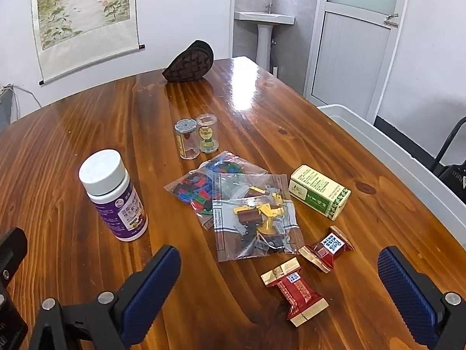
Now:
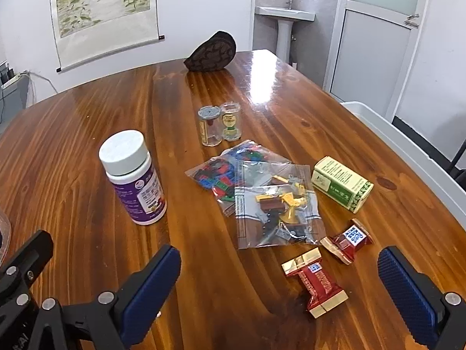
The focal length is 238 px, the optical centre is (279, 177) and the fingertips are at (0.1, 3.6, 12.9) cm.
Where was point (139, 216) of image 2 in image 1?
[121, 233]
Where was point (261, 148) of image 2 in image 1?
[238, 159]
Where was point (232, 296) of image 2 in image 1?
[214, 308]
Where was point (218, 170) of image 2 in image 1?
[197, 184]
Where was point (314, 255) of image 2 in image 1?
[292, 264]
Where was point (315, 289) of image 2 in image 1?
[294, 298]
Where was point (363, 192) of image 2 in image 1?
[340, 199]
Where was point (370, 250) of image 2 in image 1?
[350, 256]
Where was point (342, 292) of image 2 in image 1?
[322, 300]
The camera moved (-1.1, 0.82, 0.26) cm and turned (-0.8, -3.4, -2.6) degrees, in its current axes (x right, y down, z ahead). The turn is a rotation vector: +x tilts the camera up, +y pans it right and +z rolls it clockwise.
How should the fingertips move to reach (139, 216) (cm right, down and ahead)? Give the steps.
Same point in image 1: (121, 233)
Lens distortion: too large to triangulate
Depth by eye: about 21.9 cm
Right of the camera: about -14.9 cm
Down from the camera: about 4.1 cm
From the fingertips = (right, down, depth) - fingertips = (-14.9, 4.1, 21.9) - (0.1, 3.6, 12.9) = (-15.0, 0.5, 9.0) cm
Between the fingers? no
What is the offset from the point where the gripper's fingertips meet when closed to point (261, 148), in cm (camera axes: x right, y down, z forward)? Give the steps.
Same point in image 1: (238, 159)
Lens distortion: small
Corrected for the turn = (238, 159) rotated by (0.8, 3.4, 2.6) degrees = (253, 154)
Disparity in x = 253 - 261 = -8 px, too small to triangulate
Depth by eye: about 33.0 cm
Right of the camera = (x - centre x) * depth / focal length = (261 - 279) * 33.0 / 238 = -2.5 cm
Down from the camera = (y - centre y) * depth / focal length = (148 - 177) * 33.0 / 238 = -4.0 cm
From the fingertips = (right, down, depth) - fingertips = (-2.5, -4.0, 33.0) - (0.1, 3.6, 12.9) = (-2.6, -7.6, 20.1) cm
Between the fingers? no
